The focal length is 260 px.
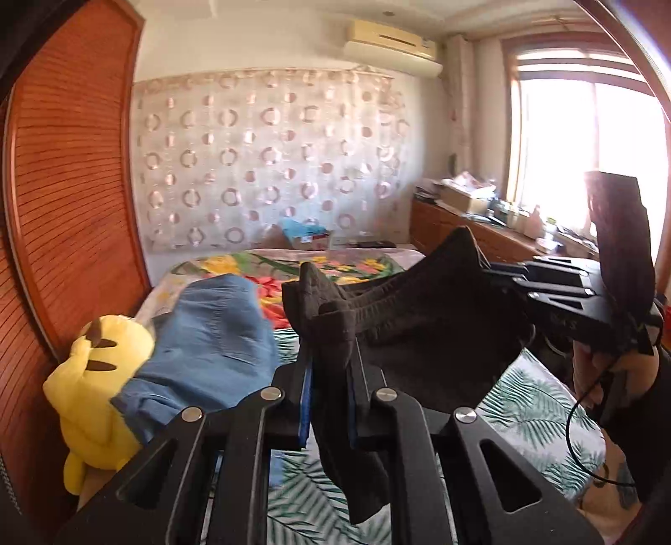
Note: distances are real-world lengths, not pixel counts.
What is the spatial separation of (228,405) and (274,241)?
1909 millimetres

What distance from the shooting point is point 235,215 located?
1869 mm

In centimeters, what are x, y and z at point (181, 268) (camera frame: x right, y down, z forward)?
(-75.0, -8.0, 116.5)

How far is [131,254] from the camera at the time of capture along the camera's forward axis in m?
0.899

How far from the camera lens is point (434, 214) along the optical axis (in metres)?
1.907

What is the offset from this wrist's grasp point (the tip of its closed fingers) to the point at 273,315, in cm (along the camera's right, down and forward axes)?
(-21.1, 8.6, 83.2)

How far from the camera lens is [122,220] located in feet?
2.656

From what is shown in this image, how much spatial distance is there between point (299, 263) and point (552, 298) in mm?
1243

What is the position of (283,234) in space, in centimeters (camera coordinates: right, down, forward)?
(-36.4, -39.3, 200.4)

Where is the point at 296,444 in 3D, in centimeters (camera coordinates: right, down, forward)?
(-0.9, 4.6, 6.4)

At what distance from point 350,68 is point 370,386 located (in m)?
2.282

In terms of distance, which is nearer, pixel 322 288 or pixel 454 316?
pixel 322 288

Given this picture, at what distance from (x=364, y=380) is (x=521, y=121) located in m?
2.293

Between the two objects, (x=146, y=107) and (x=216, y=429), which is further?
(x=146, y=107)

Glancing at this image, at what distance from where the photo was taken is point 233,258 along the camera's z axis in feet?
4.207

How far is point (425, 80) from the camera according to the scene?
1672 millimetres

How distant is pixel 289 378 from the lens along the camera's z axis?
88 mm

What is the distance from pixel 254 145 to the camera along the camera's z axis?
5.476 ft

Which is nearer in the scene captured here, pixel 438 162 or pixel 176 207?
pixel 176 207

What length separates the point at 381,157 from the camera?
191.1 centimetres

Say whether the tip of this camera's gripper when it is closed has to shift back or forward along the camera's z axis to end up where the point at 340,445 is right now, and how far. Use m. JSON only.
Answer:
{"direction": "back", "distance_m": 0.035}

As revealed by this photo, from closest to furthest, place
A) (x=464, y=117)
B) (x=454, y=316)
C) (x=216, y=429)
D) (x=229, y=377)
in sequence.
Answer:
(x=216, y=429)
(x=454, y=316)
(x=229, y=377)
(x=464, y=117)

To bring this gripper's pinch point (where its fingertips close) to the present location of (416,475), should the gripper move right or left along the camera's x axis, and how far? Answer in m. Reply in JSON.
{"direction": "right", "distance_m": 0.020}

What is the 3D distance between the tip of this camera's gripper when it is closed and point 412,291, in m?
0.077

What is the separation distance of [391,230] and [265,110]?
4.756 ft

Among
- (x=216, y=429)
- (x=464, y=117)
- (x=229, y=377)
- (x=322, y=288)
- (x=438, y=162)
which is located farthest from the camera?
(x=438, y=162)

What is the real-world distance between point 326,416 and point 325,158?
2.024m
